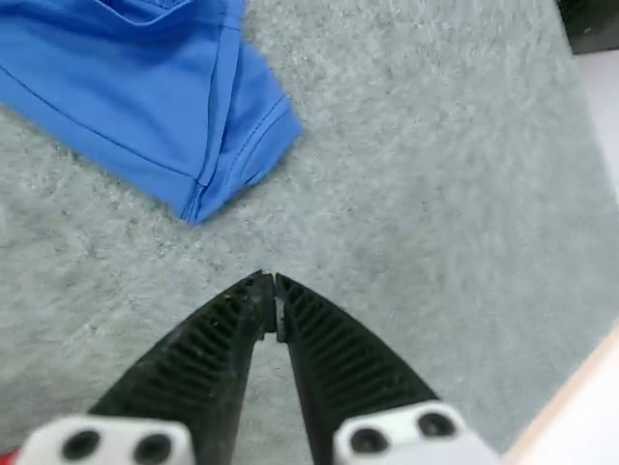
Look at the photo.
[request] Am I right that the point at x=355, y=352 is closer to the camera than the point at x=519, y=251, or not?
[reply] Yep.
